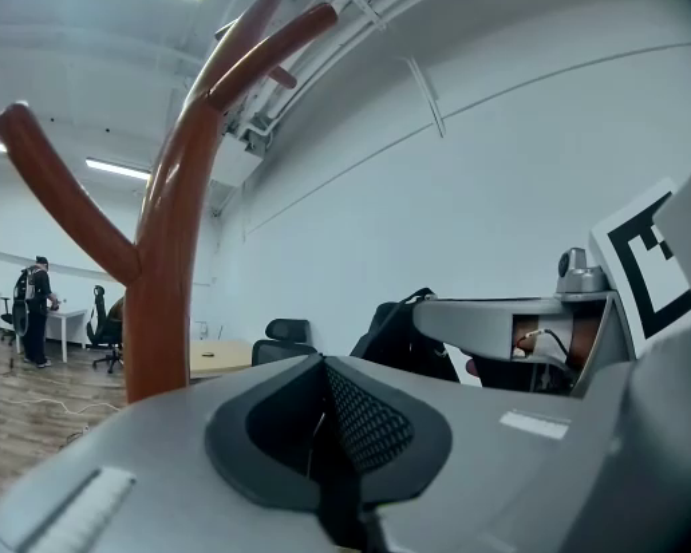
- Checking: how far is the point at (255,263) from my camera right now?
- Relative to the camera, the point at (255,263) sits at a depth of 7.3ft.
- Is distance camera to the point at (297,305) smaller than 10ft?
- Yep
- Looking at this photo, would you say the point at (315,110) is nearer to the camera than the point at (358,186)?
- Nope
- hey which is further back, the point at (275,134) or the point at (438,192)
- Between the point at (275,134) and the point at (438,192), the greater distance from the camera belongs to the point at (275,134).
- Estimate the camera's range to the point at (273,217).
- Seen from the camera, the point at (273,217) lies at a depth of 6.6ft.
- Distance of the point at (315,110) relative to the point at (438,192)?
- The distance separating the point at (438,192) and the point at (315,110) is roughly 5.8ft.
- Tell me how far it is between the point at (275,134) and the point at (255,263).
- The real-world distance between the point at (275,134) and the point at (255,263) is approximately 5.7ft.
